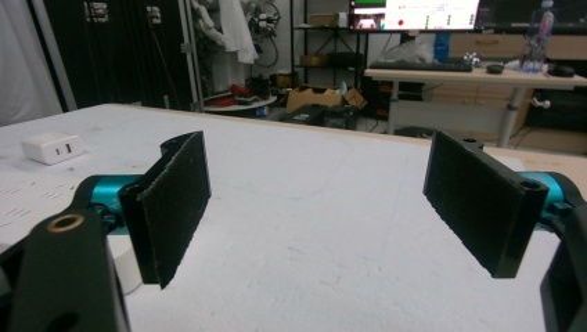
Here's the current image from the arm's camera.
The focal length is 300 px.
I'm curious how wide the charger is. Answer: about 1.6 inches
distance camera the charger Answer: about 14.6 inches
